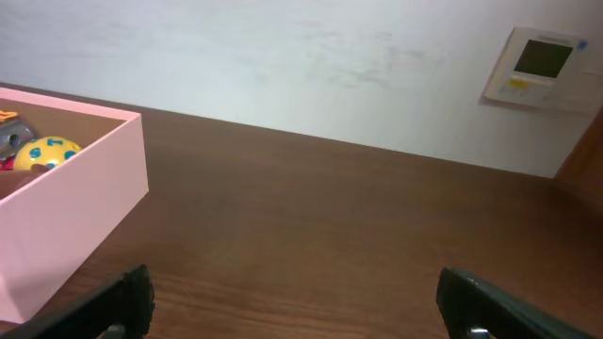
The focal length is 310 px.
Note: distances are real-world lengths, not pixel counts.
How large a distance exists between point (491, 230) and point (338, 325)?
30.2cm

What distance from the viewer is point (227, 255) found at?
319mm

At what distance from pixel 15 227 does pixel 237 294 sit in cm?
17.2

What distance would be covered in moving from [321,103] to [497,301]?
1.797ft

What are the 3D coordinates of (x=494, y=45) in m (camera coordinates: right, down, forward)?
(0.341, -0.214, 0.528)

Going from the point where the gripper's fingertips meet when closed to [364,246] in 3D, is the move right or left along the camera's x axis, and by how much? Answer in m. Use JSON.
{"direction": "right", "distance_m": 0.078}

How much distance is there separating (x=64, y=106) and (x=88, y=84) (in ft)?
1.048

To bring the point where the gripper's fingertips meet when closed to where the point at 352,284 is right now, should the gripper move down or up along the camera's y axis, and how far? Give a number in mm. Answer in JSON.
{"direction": "down", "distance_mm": 85}

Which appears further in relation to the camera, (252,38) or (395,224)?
(252,38)

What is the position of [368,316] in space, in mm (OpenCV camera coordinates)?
(65, 139, 284)

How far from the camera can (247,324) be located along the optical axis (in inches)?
10.13

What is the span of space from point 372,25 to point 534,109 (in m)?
0.356

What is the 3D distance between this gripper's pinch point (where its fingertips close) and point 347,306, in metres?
0.223

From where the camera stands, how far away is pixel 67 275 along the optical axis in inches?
10.33

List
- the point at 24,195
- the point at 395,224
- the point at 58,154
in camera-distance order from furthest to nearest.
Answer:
the point at 395,224, the point at 58,154, the point at 24,195

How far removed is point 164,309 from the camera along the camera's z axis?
25.6 cm

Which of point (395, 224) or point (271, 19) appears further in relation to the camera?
point (271, 19)

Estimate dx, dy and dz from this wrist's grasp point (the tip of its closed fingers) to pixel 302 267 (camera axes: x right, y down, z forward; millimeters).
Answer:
(5, 70, 226)

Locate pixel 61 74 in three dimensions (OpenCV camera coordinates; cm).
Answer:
(-46.2, -18.2, 58.9)

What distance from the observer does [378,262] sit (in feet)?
1.137

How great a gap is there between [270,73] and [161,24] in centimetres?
20.9

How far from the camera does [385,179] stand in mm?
519

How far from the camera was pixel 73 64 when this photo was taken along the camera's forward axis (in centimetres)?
57.8

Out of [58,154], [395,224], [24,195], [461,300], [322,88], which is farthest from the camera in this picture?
[322,88]

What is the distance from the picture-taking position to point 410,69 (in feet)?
1.819

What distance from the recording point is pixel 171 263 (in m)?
0.297

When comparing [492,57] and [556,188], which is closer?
[492,57]
